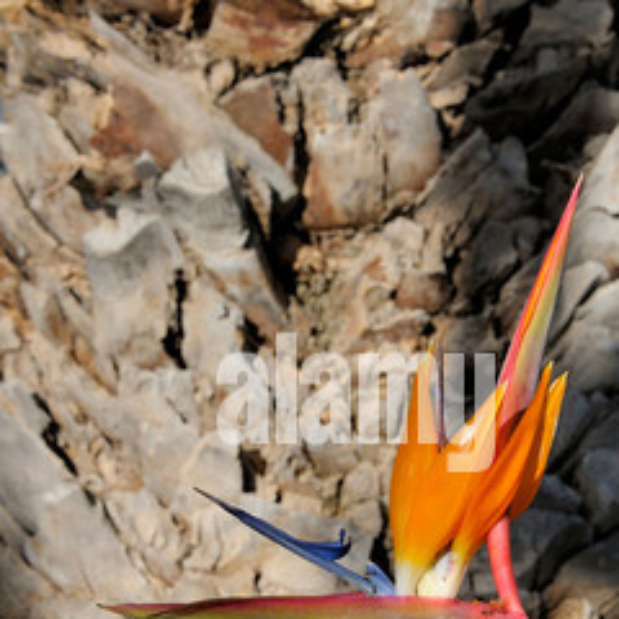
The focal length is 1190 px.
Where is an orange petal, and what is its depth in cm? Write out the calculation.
Location: (537, 321)
Endpoints: (504, 424), (579, 179)
Size in the image = √((579 − 504)² + (424 − 179)²) = 256 px
Real size ≈ 9.9 cm
Depth = focal length × real size / size in the image = 1190 × 9.9 / 256 = 46.0 cm
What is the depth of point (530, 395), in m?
0.473
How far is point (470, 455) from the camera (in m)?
0.466
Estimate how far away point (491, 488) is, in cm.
47.3
